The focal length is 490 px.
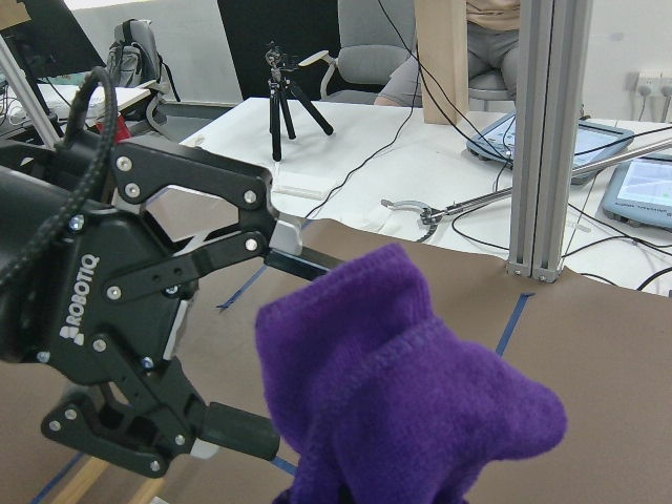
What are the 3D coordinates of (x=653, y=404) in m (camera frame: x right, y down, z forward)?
(0.330, 0.161, 0.505)

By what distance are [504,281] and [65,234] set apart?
58.9 centimetres

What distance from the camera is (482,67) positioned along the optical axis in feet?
5.121

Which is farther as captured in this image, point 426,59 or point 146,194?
point 426,59

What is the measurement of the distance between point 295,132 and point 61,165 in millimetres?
1254

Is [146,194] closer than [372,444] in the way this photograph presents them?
No

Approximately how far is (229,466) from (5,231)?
427mm

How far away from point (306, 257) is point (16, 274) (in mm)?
117

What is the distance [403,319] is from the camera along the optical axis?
0.462ft

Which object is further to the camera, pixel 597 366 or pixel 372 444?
pixel 597 366

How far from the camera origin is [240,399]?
0.611 meters

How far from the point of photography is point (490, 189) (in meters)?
1.041

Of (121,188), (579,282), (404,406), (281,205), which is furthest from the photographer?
(281,205)

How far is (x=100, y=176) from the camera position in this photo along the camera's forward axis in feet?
0.656

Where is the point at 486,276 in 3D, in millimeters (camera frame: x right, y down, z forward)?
(213, 38, 693)

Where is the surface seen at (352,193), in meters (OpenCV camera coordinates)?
(0.035, -0.133, 1.134)

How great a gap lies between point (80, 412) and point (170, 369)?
5.1cm

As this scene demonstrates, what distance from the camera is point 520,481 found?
1.548 feet

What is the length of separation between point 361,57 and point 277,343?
2.376 m

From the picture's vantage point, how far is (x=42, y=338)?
21.6cm

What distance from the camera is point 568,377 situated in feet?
1.797

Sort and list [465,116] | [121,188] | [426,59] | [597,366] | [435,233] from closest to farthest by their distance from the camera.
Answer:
[121,188] → [597,366] → [435,233] → [426,59] → [465,116]

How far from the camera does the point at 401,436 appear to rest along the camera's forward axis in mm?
127
